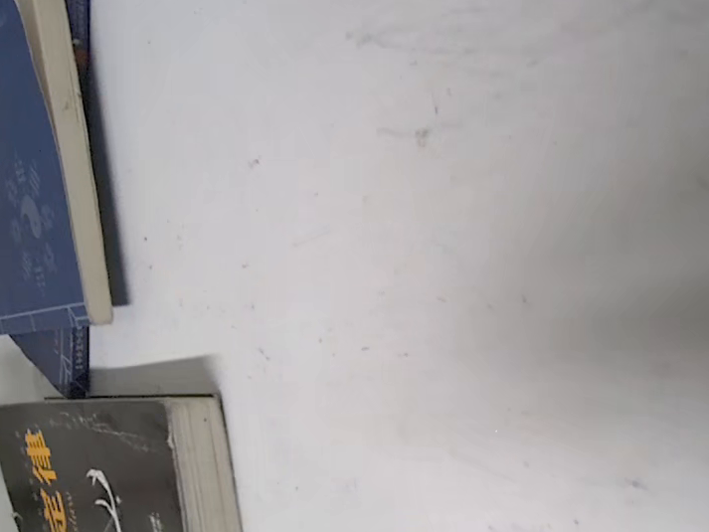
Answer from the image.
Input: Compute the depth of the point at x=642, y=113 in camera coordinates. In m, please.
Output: 0.122
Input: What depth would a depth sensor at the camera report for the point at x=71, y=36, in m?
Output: 0.316
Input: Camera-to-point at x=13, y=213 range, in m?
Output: 0.357
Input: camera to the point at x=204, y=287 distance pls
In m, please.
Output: 0.259
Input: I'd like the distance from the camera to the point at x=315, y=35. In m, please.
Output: 0.198
